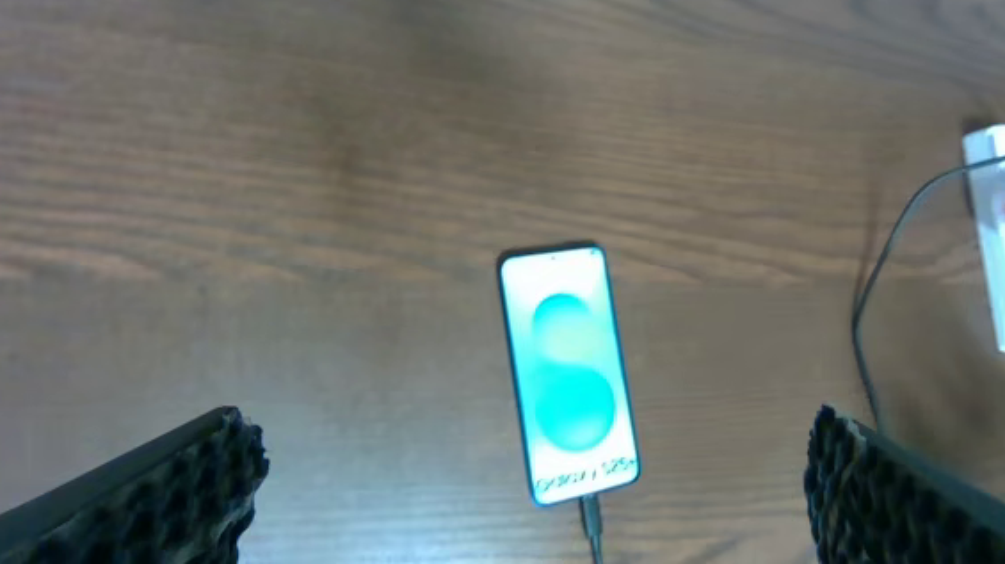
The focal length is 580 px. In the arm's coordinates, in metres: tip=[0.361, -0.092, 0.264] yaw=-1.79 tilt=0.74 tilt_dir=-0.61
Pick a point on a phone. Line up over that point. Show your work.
Phone: at (568, 369)
Where the gripper would land: (388, 392)
Error right in the image ≈ 0.111 m
Error up in the image ≈ 0.015 m
Image right, in the arm's axes = (cos(yaw), sin(yaw)) = (cos(-1.79), sin(-1.79)) = (-0.217, -0.976)
Image up, in the arm's axes = (-sin(yaw), cos(yaw)) = (0.976, -0.217)
Move = error right × image right + error up × image up = 0.111 × (-0.217, -0.976) + 0.015 × (0.976, -0.217) = (-0.009, -0.112) m
Goal = tip + move = (0.361, -0.092) + (-0.009, -0.112) = (0.352, -0.204) m
Distance to move = √((-0.009)² + (-0.112)²) = 0.112 m
Lined up already (within 0.02 m)? 0.112 ≥ 0.02, so no
